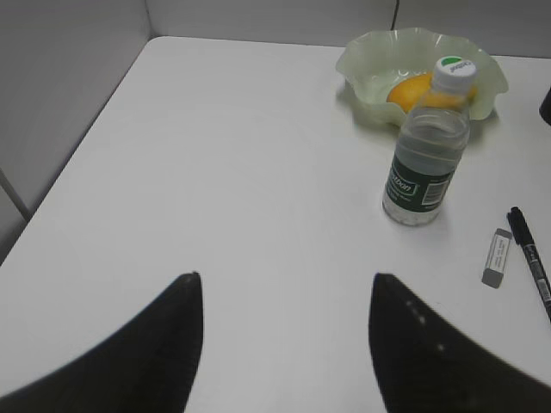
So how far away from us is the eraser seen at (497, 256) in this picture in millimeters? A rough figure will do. I'd say 413 mm.
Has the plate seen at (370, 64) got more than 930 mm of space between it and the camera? No.
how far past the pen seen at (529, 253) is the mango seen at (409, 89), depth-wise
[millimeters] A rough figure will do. Around 109 mm deeper.
